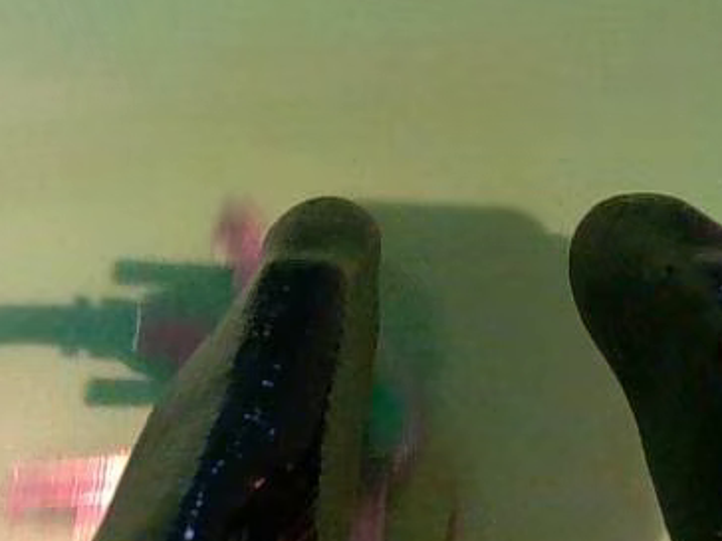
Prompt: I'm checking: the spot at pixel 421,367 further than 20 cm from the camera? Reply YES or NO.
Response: NO

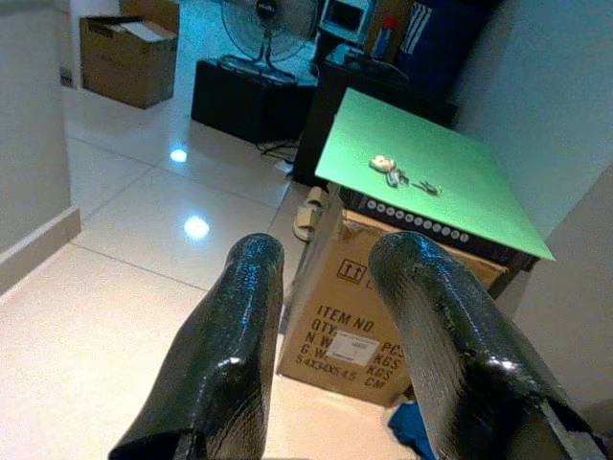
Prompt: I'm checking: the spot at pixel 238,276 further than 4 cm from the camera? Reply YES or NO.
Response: YES

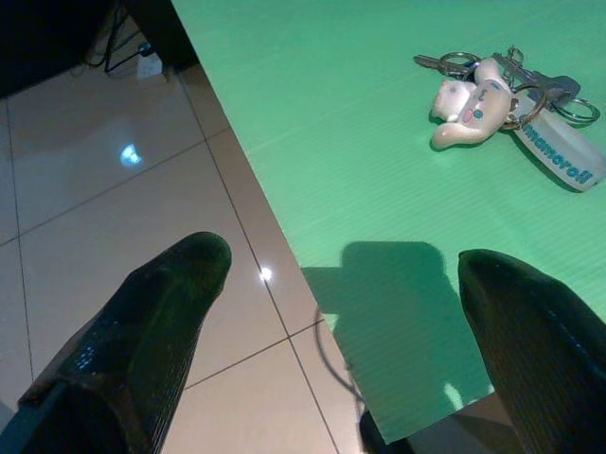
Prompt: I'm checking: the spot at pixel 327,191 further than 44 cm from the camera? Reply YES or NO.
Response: NO

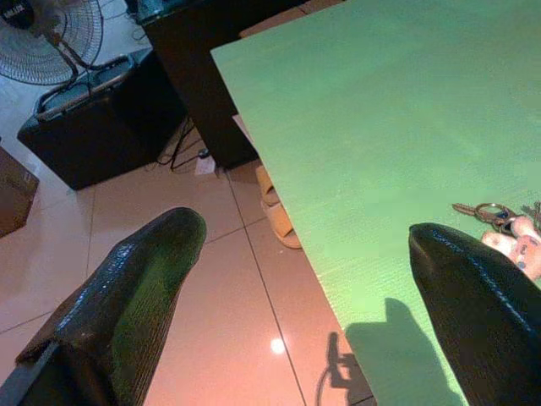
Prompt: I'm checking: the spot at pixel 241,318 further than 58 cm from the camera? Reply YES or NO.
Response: YES

